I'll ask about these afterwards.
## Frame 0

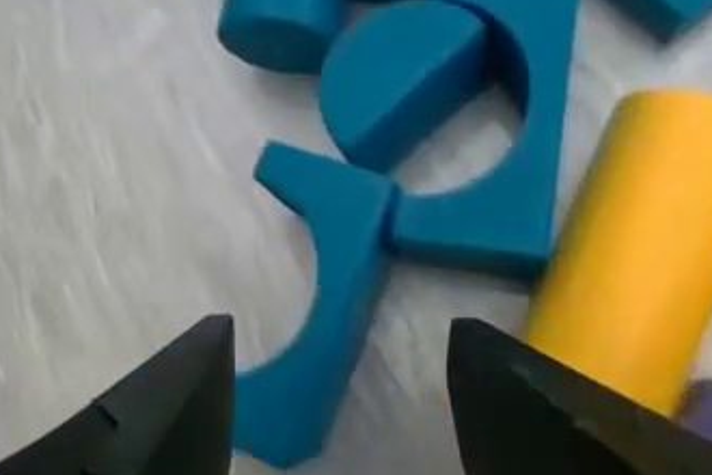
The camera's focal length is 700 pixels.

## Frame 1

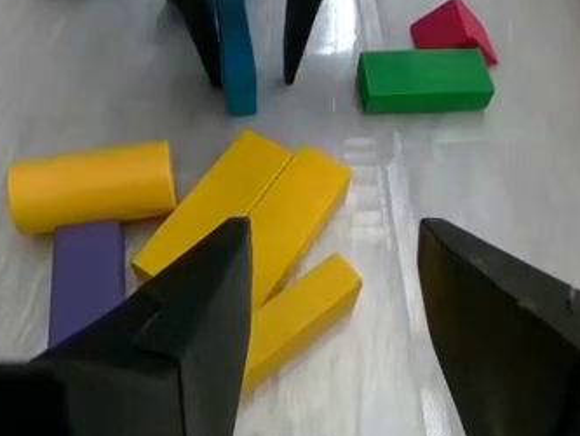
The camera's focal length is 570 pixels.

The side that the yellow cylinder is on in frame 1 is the left.
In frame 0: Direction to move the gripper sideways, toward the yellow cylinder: right.
